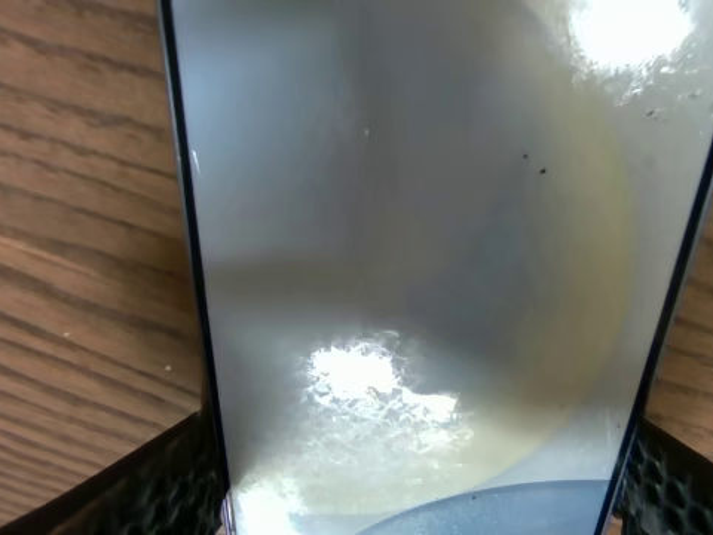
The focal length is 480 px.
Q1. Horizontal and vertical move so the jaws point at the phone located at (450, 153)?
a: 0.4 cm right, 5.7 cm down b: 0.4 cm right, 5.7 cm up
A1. b

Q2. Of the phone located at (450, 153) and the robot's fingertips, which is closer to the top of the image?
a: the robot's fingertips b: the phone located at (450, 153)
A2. b

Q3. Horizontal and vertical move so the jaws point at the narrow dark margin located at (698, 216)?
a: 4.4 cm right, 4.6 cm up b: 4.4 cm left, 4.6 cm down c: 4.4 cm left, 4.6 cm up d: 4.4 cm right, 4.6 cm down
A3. a

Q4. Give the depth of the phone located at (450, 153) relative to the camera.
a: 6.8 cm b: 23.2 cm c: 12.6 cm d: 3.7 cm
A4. a

